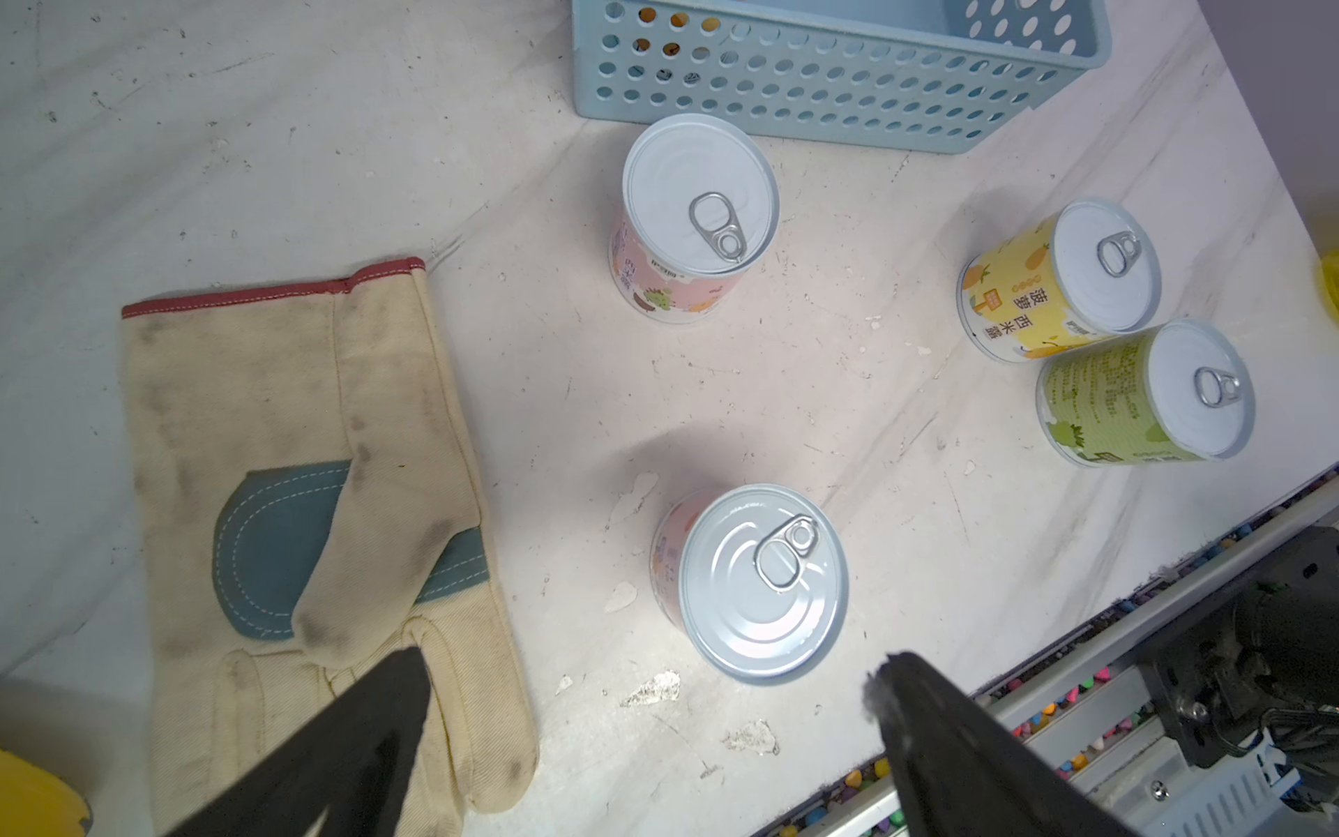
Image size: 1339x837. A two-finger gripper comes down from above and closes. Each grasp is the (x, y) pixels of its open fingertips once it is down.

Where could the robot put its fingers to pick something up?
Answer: [[707, 674], [766, 474]]

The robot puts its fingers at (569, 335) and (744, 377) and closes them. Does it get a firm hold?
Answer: No

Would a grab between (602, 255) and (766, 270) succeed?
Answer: Yes

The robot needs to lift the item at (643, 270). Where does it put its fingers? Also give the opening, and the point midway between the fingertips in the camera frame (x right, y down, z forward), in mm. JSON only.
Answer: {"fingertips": [[609, 185], [762, 273]], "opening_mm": 90, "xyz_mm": [15, -89, 245]}

